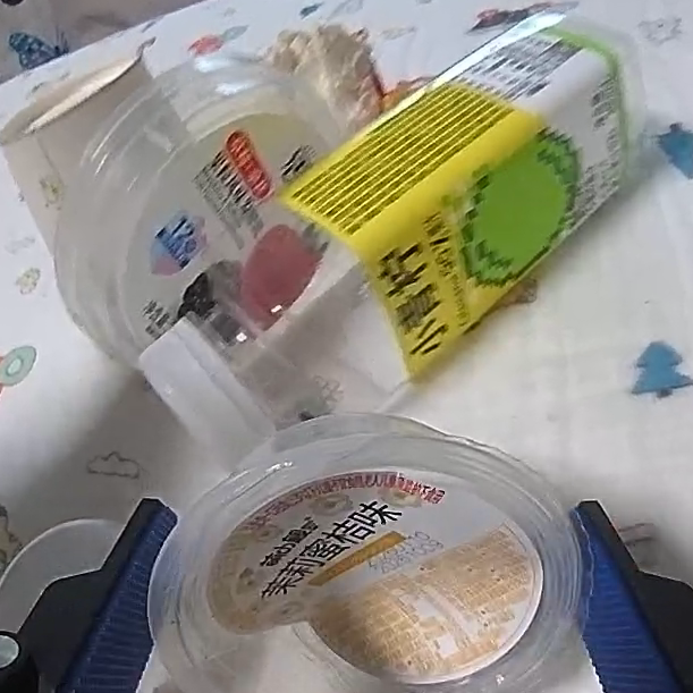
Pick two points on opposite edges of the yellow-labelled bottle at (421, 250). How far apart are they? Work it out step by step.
Actual size ≈ 6.0 cm
Opposite edges: (330, 153), (484, 317)
Apparent size = √((484 − 330)² + (317 − 153)²) = 225 px
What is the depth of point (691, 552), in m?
0.13
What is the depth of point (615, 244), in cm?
20.0
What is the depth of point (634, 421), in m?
0.16
